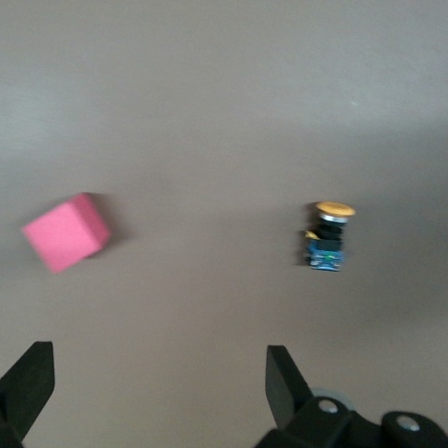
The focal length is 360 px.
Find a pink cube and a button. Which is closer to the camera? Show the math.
Pink cube: at (65, 232), depth ≈ 37.8 cm
Button: at (328, 234), depth ≈ 41.6 cm
Compare the depths: 37.8 < 41.6
Answer: pink cube
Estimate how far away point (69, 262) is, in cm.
38.7
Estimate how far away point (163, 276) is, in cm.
45.6
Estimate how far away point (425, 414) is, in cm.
51.3
